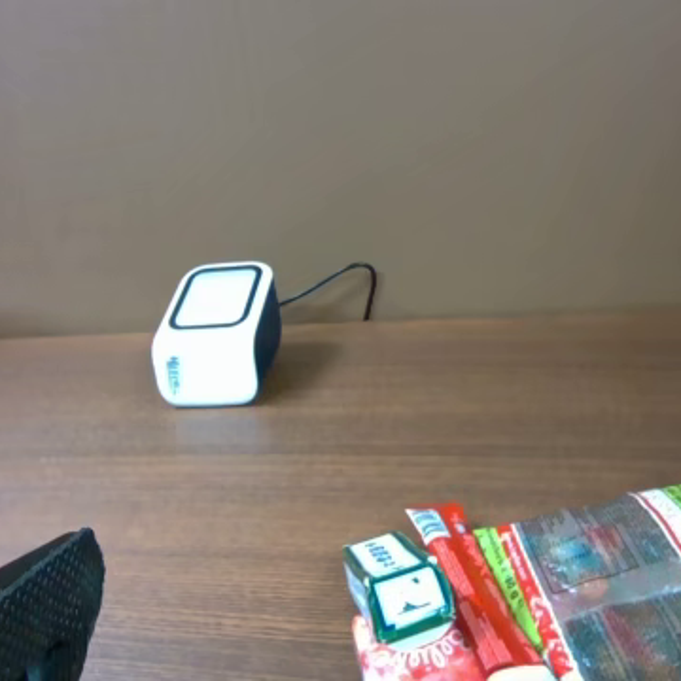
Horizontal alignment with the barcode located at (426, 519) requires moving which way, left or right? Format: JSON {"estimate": "right"}
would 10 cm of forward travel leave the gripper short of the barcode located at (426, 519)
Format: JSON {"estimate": true}
